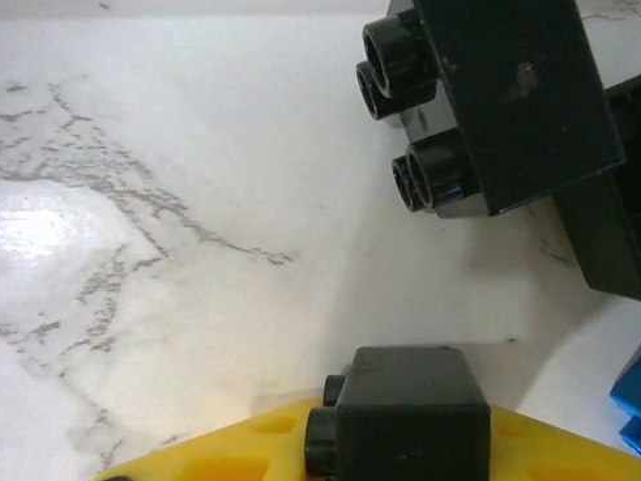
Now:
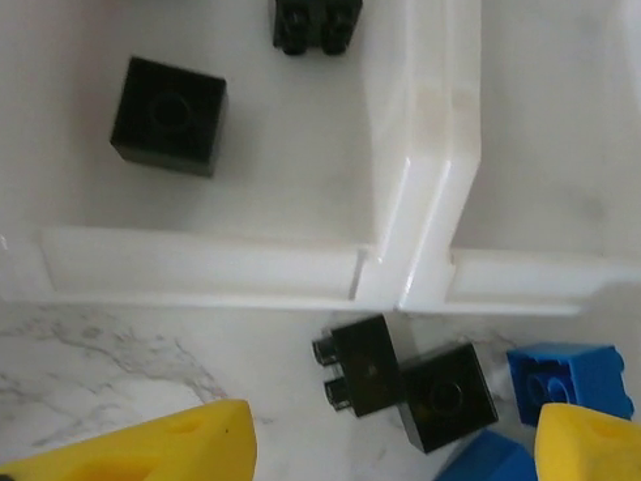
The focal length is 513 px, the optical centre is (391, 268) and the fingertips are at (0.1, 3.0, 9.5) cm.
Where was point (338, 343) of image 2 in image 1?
[434, 10]
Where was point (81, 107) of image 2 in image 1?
out of view
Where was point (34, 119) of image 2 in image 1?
out of view
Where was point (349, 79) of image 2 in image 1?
out of view
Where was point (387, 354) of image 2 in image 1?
[567, 37]
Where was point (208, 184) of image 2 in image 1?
out of view
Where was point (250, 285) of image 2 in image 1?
out of view
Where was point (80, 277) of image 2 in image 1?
out of view
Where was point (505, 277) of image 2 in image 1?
out of view
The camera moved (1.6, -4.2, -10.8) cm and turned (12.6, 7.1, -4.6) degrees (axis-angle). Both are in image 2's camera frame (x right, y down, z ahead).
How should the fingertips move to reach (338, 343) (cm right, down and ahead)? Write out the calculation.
Same point in image 1: (434, 10)
Lens distortion: small
Without the rotation = (434, 10) rotated by (-12.6, -7.1, 4.6) degrees = (384, 141)
Disparity in y = 141 − 343 = -202 px
Pixels from centre = 141 − 268 = -127 px
Depth = (focal length × move down − pixels from centre × move ahead) / disparity = (513 × (-4.2) − (-127) × (-10.8)) / (-202) = (-2154.6 − 1371.6) / (-202) = -3526.2 / (-202) = 17.5 cm
Right of the camera = (x − centre x) × depth / focal length = (338 − 391) × 17.5 / 513 = -1.8 cm
Down from the camera = (y − centre y) × depth / focal length = (343 − 268) × 17.5 / 513 = 2.6 cm
Offset = (right, down, depth) − fingertips = (-1.8, 2.6, 17.5) − (0.1, 3.0, 9.5) = (-1.9, -0.4, 8.0) cm
Between the fingers? no
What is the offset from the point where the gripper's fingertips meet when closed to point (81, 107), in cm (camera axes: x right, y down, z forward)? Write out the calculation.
Same point in image 1: out of view, so can't triangulate
Estimated depth ≈ 17.8 cm
Right of the camera = (x − centre x) × depth / focal length = (81 − 391) × 17.8 / 513 = -10.8 cm
Down from the camera = (y − centre y) × depth / focal length = (107 − 268) × 17.8 / 513 = -5.6 cm
Offset = (right, down, depth) − fingertips = (-10.8, -5.6, 17.8) − (0.1, 3.0, 9.5) = (-10.9, -8.6, 8.3) cm
Between the fingers? no
